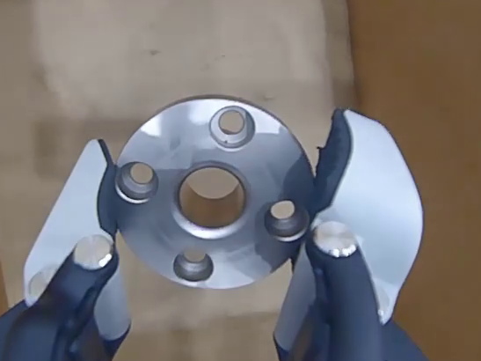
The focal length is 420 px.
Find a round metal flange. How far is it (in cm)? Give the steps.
Pixel: (244, 238)
Edge pixels: (199, 285), (225, 98)
Span in the image = sqrt((225 - 199)^2 + (285 - 98)^2) = 189 px
Actual span: about 5.4 cm
Distance from the camera = focal length * actual span / span in the image = 420 * 5.4 / 189 = 12.0 cm
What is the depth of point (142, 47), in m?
0.233
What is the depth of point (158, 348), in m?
0.254
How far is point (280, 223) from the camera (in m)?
0.117
